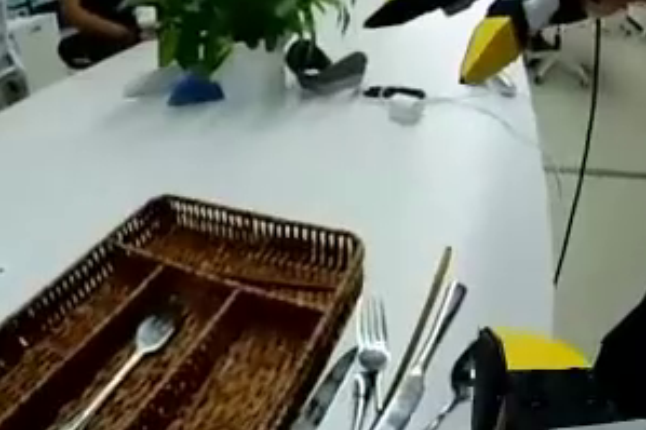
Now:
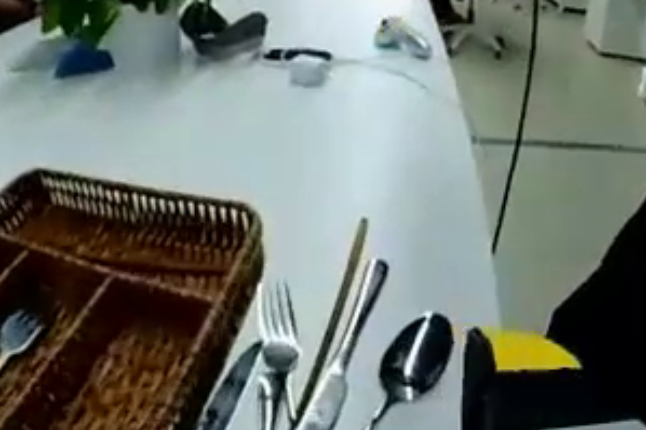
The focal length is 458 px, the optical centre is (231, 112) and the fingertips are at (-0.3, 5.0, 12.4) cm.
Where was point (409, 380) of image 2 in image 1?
[473, 382]
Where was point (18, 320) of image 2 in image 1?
[152, 323]
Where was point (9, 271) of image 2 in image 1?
[147, 282]
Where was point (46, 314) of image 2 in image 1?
[176, 319]
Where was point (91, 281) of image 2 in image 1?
[221, 293]
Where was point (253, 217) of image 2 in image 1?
[358, 243]
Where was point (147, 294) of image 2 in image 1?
[268, 305]
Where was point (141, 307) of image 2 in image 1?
[259, 315]
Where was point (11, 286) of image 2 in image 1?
[147, 294]
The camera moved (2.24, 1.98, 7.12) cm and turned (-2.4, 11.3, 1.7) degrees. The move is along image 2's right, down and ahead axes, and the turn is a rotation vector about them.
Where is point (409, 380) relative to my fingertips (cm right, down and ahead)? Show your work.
Same point in image 1: (473, 382)
Lens distortion: too large to triangulate
Depth ≈ 23.3 cm
Right of the camera ≈ 11.1 cm
Down from the camera ≈ 16.6 cm
From the fingertips = (right, down, depth) - fingertips = (11.1, 16.6, 23.3) - (-0.3, 5.0, 12.4) = (11.4, 11.6, 10.9) cm
Would the fingertips close on that exact spot? no
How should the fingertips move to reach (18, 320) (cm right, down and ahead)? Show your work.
Same point in image 1: (152, 323)
Lens distortion: too large to triangulate
Depth ≈ 29.8 cm
Right of the camera ≈ -16.4 cm
Down from the camera ≈ 16.0 cm
From the fingertips = (right, down, depth) - fingertips = (-16.4, 16.0, 29.8) - (-0.3, 5.0, 12.4) = (-16.1, 11.0, 17.4) cm
Would the fingertips close on that exact spot? no
